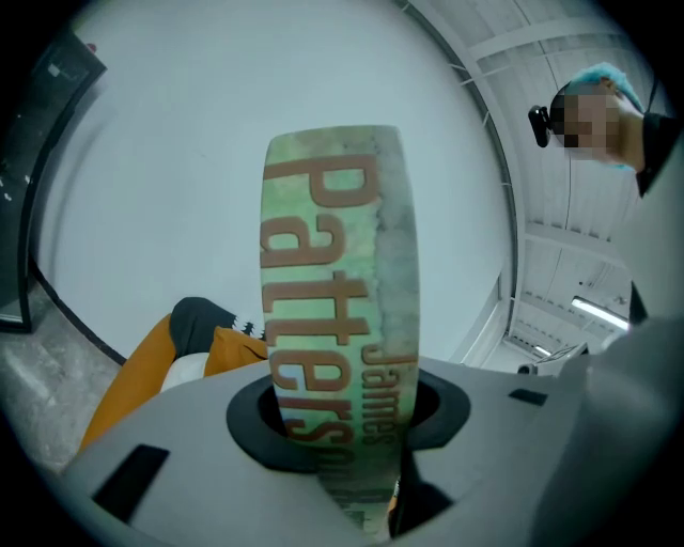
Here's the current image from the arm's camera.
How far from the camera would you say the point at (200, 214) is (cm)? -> around 39.3 cm
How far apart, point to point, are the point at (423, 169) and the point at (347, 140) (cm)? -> around 90.3 cm
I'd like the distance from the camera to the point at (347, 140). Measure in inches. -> around 1.5 in
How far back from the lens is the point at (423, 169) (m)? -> around 0.686 m
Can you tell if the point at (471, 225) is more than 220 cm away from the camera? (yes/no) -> no
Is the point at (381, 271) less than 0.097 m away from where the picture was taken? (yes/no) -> yes
